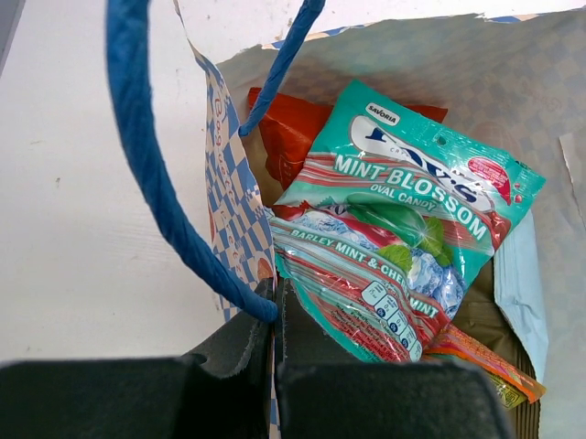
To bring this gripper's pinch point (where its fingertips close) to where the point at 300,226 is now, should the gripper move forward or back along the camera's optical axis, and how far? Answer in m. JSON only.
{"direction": "forward", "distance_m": 0.032}

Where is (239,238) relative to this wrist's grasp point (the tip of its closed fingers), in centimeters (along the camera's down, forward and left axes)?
(-1.7, 2.4, 2.1)

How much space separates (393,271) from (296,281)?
4.6 cm

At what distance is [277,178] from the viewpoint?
0.229 meters

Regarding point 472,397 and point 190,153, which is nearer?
point 472,397

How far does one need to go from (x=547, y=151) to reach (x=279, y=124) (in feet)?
0.578

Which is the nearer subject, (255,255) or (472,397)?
(472,397)

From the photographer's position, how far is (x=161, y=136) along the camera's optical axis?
0.403 metres

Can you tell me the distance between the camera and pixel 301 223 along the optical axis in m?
0.182

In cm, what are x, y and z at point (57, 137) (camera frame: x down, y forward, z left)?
(-9.1, 37.9, 25.9)

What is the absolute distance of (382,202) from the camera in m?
0.191

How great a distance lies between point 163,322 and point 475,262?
0.300m

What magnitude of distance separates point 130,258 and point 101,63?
0.230 metres

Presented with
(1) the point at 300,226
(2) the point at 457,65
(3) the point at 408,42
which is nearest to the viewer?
(1) the point at 300,226

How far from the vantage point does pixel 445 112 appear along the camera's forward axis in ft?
0.964

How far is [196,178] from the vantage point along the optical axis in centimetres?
40.0

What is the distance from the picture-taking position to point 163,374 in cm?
3.3

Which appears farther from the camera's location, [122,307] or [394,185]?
[122,307]

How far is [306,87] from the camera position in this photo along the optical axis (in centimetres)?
22.7

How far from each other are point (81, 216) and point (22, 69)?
7.09 inches

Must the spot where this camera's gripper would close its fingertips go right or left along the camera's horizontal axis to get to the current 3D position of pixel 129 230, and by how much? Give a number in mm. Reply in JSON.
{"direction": "left", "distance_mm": 170}

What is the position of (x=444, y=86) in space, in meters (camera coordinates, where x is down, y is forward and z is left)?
(-0.103, 0.268, -0.110)

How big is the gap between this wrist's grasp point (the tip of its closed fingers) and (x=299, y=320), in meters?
0.052

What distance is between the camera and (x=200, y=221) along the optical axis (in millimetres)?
390

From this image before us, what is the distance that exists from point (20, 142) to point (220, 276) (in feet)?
1.350

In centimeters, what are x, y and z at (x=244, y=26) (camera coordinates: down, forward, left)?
(-25.3, 45.7, 7.0)

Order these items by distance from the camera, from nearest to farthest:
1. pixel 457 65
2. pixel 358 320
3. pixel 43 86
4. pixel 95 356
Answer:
pixel 358 320 → pixel 457 65 → pixel 95 356 → pixel 43 86
